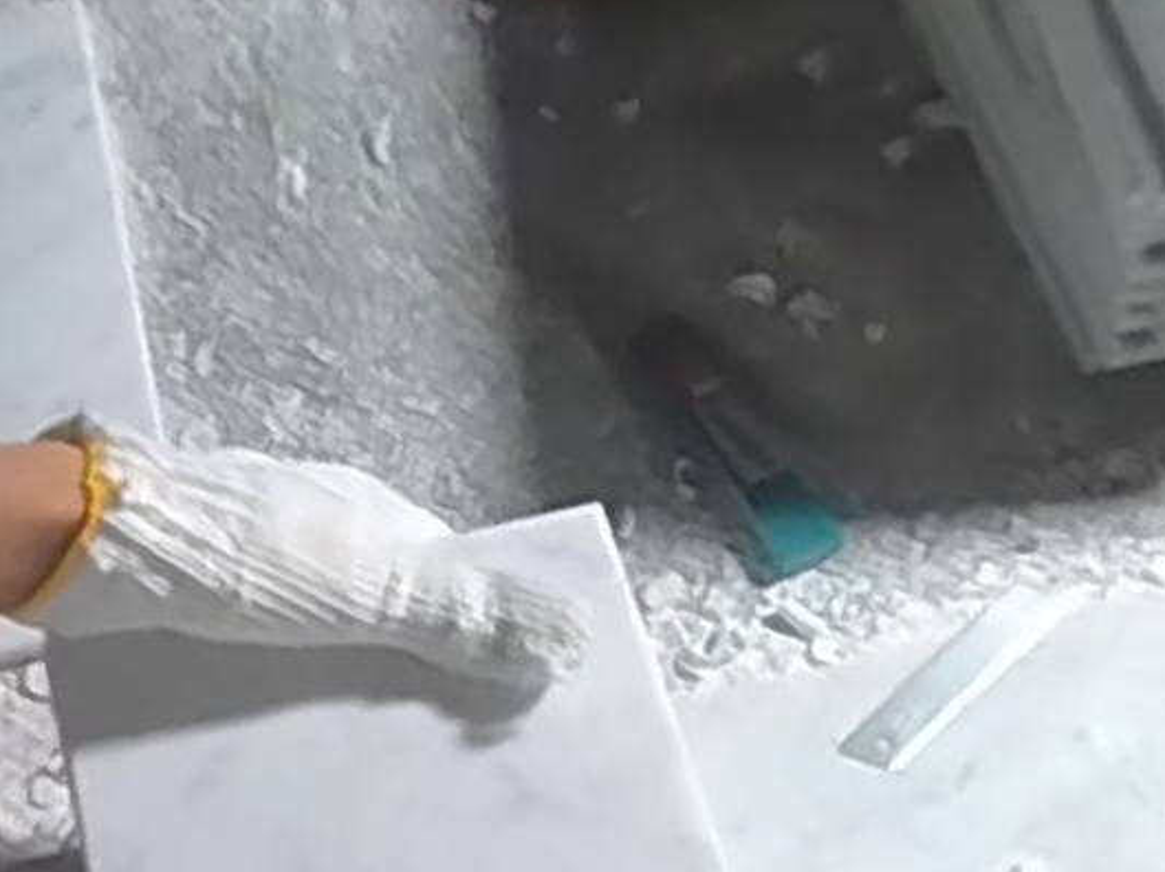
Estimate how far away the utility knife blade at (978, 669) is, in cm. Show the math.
Edge pixels: (859, 766), (1054, 591)
True size ~ 9.1 cm
Size in pixels = sqrt((1054 - 859)**2 + (766 - 591)**2) = 262 px
Focal length ~ 1740 px
Depth = focal length * true size / size in pixels = 1740 * 9.1 / 262 = 60.4 cm
